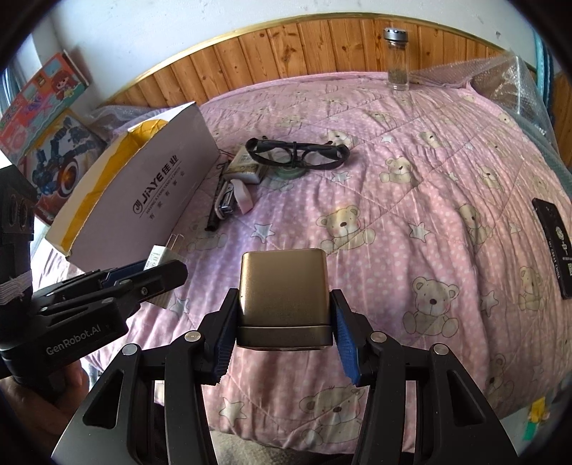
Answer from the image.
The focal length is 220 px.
I'd like the distance from the camera to the spot at (144, 246). (Unit: centimetres) -> around 25.1 cm
Give me the range from the camera to the spot at (207, 99). (Unit: centimetres) -> around 66.1 cm
The spot at (307, 368) or the spot at (117, 262): which one is farther away from the camera? -> the spot at (117, 262)
Compute the depth of the spot at (415, 163) in camera coordinates. (Unit: centimetres) -> around 26.8 cm
What is the distance between the spot at (144, 246) and the spot at (307, 368), measured point to point? (Unit: centimetres) -> around 24.3 cm
